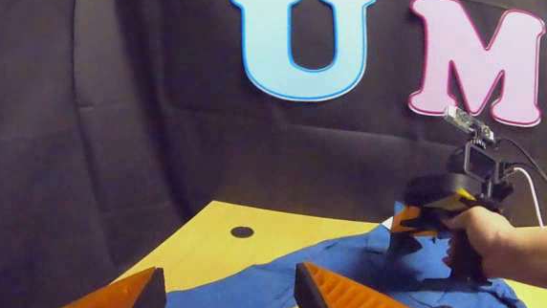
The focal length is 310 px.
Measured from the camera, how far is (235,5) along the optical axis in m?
0.667

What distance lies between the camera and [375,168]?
751 millimetres

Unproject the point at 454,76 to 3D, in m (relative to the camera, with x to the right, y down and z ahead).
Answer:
(0.454, -0.203, 0.634)

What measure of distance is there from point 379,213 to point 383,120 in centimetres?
28.7

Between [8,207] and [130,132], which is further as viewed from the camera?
[130,132]

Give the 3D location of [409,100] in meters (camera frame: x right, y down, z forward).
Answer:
(0.334, -0.138, 0.680)

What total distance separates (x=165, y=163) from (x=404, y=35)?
756 millimetres

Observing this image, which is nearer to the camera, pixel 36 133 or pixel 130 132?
pixel 36 133

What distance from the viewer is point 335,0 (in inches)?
24.75

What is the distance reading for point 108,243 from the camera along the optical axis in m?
0.801

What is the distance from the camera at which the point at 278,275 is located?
0.553 m

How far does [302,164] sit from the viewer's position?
77.8 centimetres

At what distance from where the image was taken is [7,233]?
0.503 meters

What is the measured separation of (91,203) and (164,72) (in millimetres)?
469

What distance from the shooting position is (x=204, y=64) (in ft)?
2.409

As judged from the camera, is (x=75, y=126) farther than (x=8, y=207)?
Yes

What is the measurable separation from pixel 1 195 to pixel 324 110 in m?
0.820
